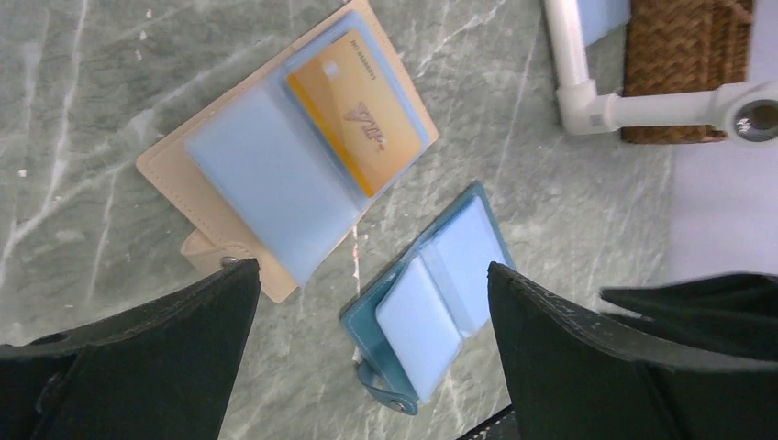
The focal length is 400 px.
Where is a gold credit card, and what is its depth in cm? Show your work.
Pixel: (338, 84)
Opposite edges: (319, 53), (400, 169)
Apparent size = sqrt((400 - 319)**2 + (169 - 53)**2) = 141 px
Real size ~ 8.5 cm
Distance = focal length * real size / apparent size = 400 * 8.5 / 141 = 24.1 cm
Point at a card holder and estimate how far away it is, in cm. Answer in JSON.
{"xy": [419, 311], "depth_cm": 28.0}
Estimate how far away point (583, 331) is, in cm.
8.3
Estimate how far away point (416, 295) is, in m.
0.277
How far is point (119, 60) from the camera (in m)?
0.171
